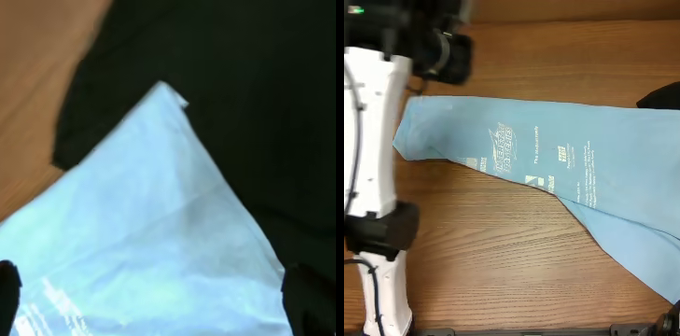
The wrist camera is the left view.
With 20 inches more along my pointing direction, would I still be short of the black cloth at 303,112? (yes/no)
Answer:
No
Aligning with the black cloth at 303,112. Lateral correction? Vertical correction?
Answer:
Right 5.6 inches; up 0.0 inches
